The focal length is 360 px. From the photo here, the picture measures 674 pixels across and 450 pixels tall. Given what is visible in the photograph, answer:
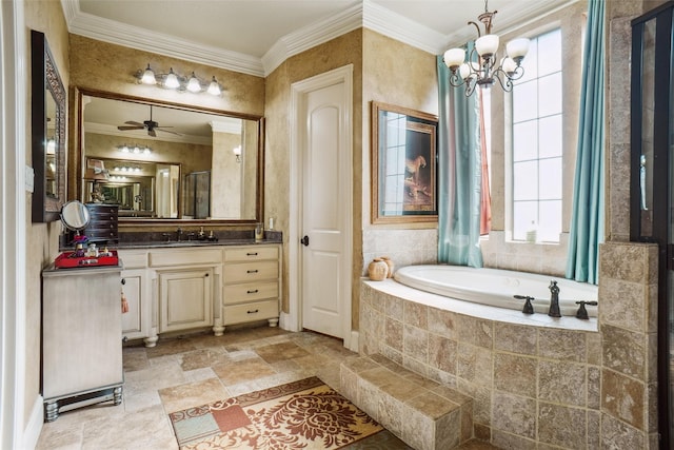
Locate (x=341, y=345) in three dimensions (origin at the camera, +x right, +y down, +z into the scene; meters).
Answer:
(0.04, 1.05, 3.18)

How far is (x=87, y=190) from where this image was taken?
324cm

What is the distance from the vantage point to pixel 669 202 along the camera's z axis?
4.51 ft

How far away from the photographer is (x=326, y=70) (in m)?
3.26

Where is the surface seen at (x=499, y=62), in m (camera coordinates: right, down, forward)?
(1.44, -1.44, 3.22)

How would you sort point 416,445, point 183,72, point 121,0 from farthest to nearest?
point 183,72, point 121,0, point 416,445

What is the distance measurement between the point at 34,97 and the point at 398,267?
2.69 metres

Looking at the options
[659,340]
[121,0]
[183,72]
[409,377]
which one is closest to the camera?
[659,340]

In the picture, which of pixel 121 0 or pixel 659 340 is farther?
pixel 121 0

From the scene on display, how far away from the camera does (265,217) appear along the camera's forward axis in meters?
4.00

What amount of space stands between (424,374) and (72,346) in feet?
6.66

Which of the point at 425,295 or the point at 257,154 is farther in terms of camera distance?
the point at 257,154

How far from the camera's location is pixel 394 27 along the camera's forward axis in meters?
3.16

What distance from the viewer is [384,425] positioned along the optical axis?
194 cm

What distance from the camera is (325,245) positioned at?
336 cm

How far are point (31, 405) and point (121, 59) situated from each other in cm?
295

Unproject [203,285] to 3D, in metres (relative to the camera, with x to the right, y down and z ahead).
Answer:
(-1.24, 0.56, 3.39)

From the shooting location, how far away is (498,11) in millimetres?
3016

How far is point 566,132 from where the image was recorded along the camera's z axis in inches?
111

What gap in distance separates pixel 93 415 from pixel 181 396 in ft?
1.53

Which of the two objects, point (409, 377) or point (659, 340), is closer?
point (659, 340)

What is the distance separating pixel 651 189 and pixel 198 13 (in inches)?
133

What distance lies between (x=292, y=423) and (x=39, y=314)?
1.49 metres
